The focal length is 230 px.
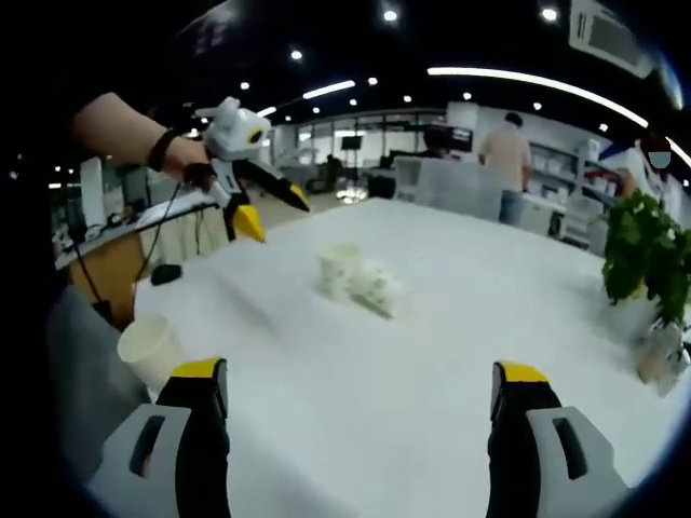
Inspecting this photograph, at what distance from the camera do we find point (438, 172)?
1.049 meters

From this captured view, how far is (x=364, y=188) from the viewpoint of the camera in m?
5.071

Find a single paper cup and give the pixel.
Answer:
(151, 348)

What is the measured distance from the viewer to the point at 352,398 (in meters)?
0.222

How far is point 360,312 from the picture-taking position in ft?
1.204

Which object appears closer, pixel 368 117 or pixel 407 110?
pixel 407 110

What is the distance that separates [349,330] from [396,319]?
0.077 metres

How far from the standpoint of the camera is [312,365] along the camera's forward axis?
266 mm

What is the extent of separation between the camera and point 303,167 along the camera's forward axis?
5.114 metres

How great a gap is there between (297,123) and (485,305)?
6.579m

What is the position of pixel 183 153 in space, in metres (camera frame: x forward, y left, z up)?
(0.221, 0.237, 0.149)

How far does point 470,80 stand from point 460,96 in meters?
0.725

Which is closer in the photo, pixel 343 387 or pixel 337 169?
pixel 343 387

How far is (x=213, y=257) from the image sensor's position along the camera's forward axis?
0.557 meters

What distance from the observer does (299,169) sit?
16.679 ft

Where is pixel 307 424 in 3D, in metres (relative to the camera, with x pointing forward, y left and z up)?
(0.190, 0.051, -0.167)

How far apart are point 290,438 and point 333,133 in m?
6.364

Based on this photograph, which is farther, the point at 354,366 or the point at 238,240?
the point at 238,240

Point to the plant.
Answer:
(648,259)
